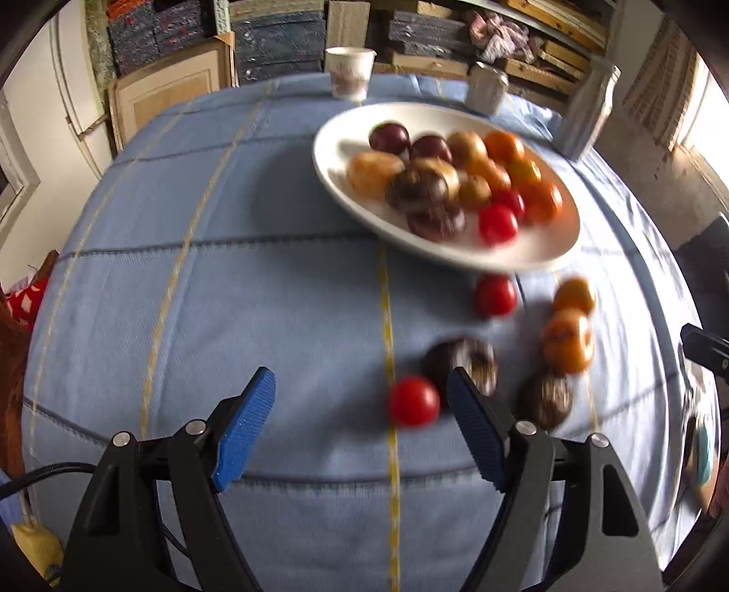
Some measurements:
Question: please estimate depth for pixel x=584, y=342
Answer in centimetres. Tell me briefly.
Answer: About 13.5cm from the camera.

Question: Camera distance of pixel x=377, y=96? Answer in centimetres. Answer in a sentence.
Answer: It's 36.7cm away.

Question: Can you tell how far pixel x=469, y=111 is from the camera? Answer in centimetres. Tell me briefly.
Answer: Roughly 37.0cm.

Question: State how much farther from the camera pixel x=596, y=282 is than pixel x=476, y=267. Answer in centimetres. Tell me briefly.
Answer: Roughly 5.0cm farther from the camera.

